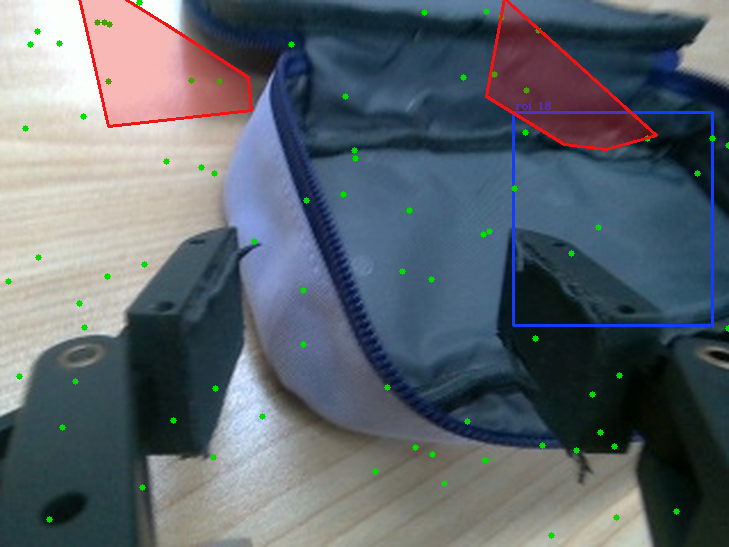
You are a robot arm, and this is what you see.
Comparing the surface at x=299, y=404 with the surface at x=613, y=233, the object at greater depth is the surface at x=613, y=233.
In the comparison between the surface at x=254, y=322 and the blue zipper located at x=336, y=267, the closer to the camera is the blue zipper located at x=336, y=267.
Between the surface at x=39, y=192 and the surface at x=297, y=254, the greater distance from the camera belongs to the surface at x=39, y=192.
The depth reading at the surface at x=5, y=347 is 11 cm.
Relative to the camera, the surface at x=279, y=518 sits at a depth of 11 cm.
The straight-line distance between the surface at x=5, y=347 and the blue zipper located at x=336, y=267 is 8 cm.
